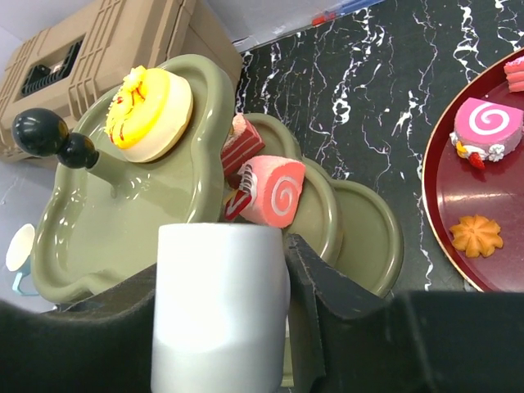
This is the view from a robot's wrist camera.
[request] If the goal is to get the pink swirl pastry seen at 490,128 nearer the photo's vertical midline, should I tap its right or left side?
[reply] right
[request] Would shoving the black knob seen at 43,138 leftward bring it closer to the middle of the picture?
[reply] no
[request] For a vector drawn from the black knob to the pink swirl pastry seen at 490,128 in image coordinates, does its horizontal component point right or left?
[reply] right
